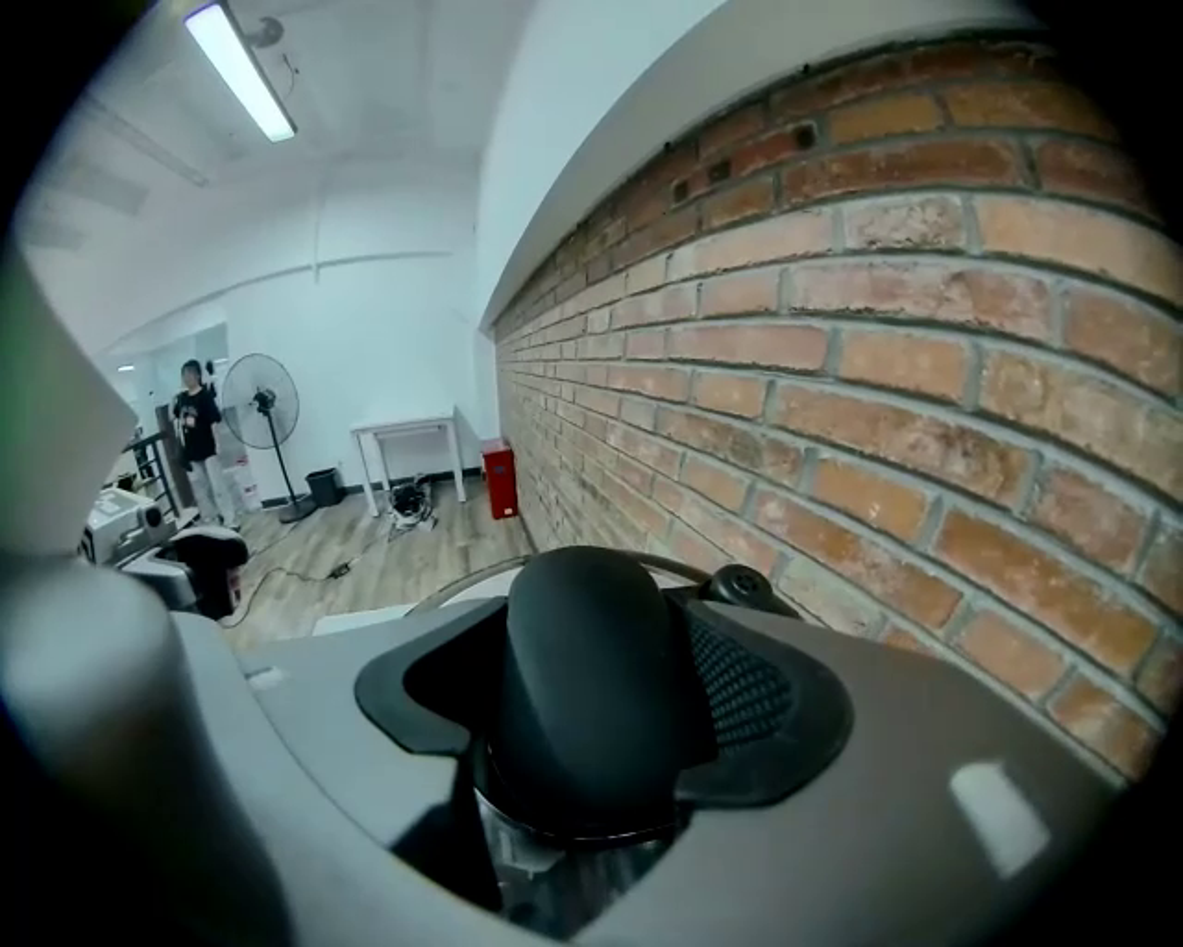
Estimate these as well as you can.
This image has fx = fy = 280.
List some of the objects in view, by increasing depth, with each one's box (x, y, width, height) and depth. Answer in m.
1. red box: [481, 438, 37, 82]; 1.878 m
2. white table: [351, 407, 115, 109]; 1.888 m

